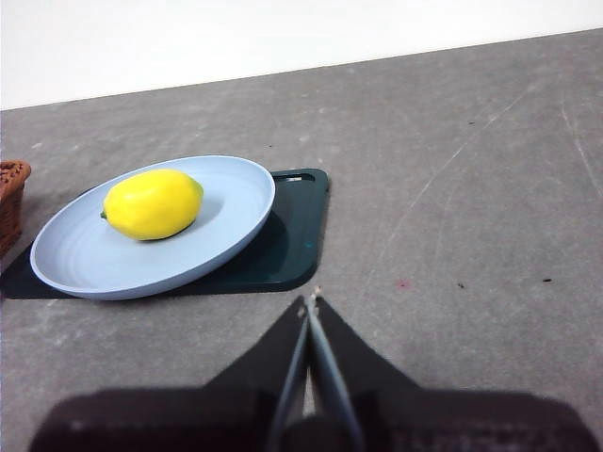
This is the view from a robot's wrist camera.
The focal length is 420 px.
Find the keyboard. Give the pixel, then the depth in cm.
I can't tell, because I don't see any keyboard.
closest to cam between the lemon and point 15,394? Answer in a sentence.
Point 15,394 sits closer.
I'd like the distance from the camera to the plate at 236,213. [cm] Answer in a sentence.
The plate at 236,213 sits about 36.9 cm away.
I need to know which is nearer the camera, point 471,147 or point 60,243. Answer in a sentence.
It looks like point 60,243 is nearer.
